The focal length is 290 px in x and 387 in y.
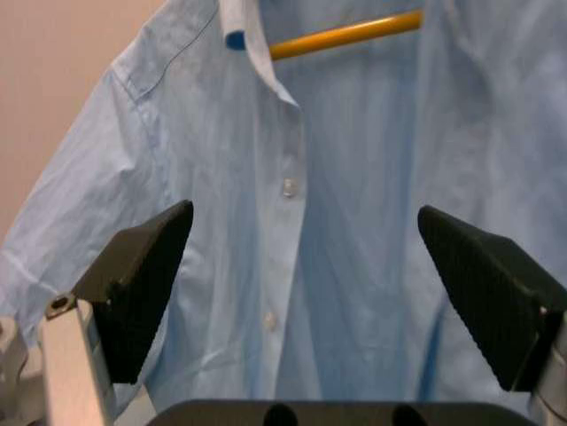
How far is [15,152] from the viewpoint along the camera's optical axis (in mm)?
372

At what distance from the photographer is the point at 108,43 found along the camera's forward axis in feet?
1.511

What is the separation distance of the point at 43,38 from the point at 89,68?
0.188 ft

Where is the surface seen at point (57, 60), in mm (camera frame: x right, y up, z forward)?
(-325, 168, 410)

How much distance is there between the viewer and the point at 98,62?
1.470 feet

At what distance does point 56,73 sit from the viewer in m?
0.408

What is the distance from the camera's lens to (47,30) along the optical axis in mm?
403

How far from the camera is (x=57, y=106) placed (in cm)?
40.6

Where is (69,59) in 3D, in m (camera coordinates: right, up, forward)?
(-0.315, 0.173, 0.420)

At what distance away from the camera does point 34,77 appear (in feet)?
1.280

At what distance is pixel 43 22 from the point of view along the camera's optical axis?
1.314 ft

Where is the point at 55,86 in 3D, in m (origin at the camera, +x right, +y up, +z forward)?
(-0.324, 0.138, 0.406)

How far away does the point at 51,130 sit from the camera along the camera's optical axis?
0.401 metres
